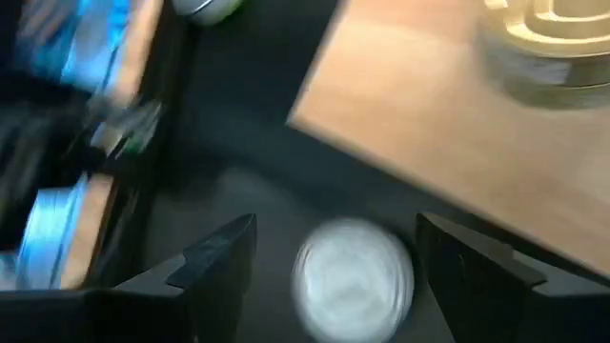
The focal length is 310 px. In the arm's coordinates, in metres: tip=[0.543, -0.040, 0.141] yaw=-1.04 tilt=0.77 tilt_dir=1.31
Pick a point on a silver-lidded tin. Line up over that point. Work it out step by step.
Silver-lidded tin: pixel (353, 272)
Going straight down, the gripper lands at: (435, 223)
Gap right in the picture ≈ -0.050 m
Gap up in the picture ≈ -0.033 m
Picture right, in the arm's axes = (cos(yaw), sin(yaw)) = (cos(-1.04), sin(-1.04)) = (0.506, -0.862)
Picture up, in the arm's axes = (-sin(yaw), cos(yaw)) = (0.862, 0.506)
Move = gap right × picture right + gap up × picture up = -0.050 × (0.506, -0.862) + (-0.033) × (0.862, 0.506) = (-0.054, 0.026) m
Goal = tip + move = (0.543, -0.040) + (-0.054, 0.026) = (0.489, -0.014) m
Distance to move = √((-0.054)² + 0.026²) = 0.060 m
Lined up to begin with (within 0.02 m)? 0.060 ≥ 0.02, so no
